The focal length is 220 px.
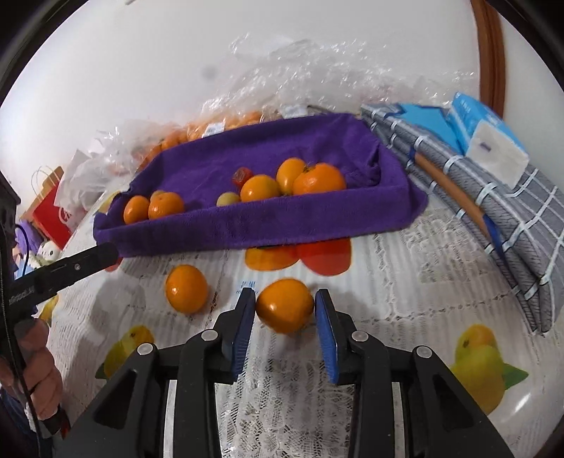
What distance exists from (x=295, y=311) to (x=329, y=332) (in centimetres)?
2.8

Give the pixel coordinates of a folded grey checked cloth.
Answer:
(511, 225)

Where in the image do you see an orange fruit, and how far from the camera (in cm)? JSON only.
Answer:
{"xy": [284, 305], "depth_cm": 11.0}

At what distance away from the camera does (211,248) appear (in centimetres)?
17.9

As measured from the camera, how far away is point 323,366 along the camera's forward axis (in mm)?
107

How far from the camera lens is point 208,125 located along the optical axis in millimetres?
377

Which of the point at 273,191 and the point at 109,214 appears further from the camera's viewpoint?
the point at 109,214

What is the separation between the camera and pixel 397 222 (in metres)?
0.153

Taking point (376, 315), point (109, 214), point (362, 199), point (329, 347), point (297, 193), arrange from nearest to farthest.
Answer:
point (329, 347) → point (376, 315) → point (362, 199) → point (297, 193) → point (109, 214)

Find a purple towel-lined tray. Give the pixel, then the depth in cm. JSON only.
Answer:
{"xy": [247, 229], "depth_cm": 16.4}

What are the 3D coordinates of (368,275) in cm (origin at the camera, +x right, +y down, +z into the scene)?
(5.7, 2.4, 14.1)

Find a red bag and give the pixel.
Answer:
[53, 215]

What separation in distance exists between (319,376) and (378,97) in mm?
423

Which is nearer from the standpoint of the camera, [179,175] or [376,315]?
[376,315]

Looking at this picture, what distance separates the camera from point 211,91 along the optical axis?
385 millimetres

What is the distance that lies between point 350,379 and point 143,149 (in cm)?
47.3

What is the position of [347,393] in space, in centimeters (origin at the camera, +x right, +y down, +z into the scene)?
(3.3, 8.3, 9.2)

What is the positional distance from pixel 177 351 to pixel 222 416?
2.36 inches

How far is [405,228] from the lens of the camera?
16.0cm

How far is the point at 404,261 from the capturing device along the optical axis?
0.463ft

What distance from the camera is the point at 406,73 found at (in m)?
0.299
